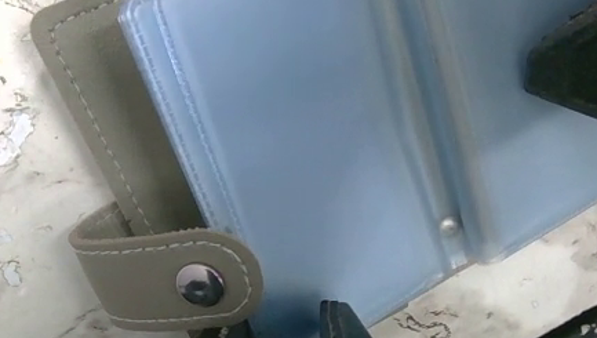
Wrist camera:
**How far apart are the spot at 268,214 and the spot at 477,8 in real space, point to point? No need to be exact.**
That's roughly 0.07 m.

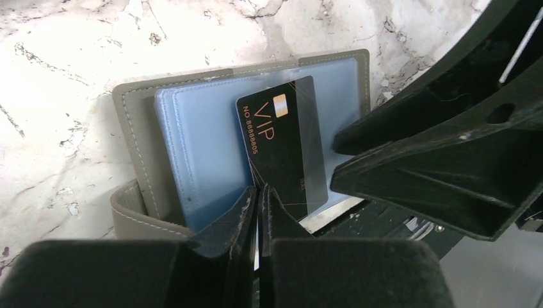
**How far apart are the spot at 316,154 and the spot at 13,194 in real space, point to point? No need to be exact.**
That's roughly 0.15 m.

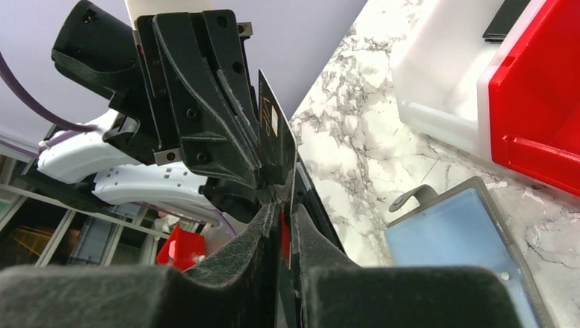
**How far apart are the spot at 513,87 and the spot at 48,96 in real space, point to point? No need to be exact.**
That's roughly 0.75 m.

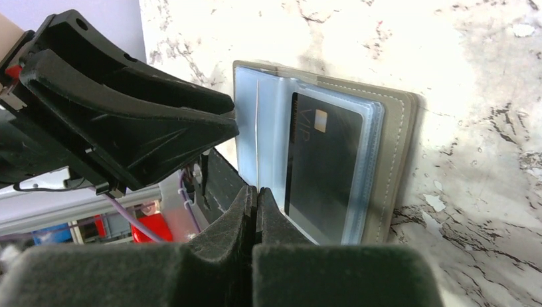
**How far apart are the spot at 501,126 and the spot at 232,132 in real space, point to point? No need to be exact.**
That's roughly 0.16 m.

